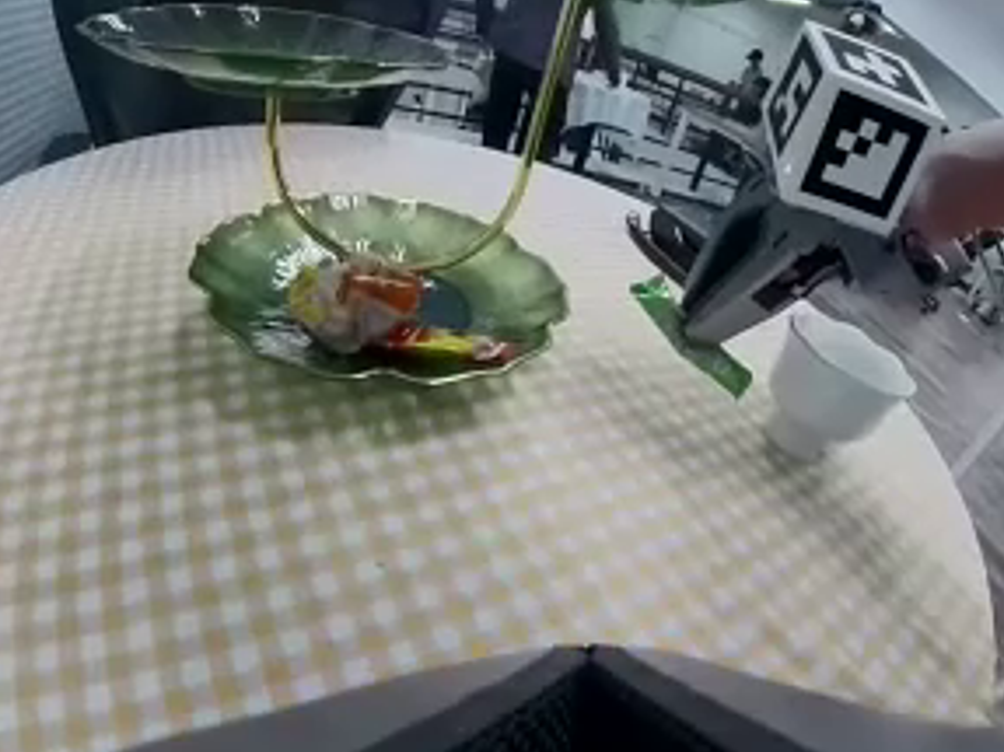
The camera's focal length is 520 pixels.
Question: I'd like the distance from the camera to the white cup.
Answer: Roughly 0.347m.

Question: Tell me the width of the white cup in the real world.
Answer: My estimate is 0.086m.

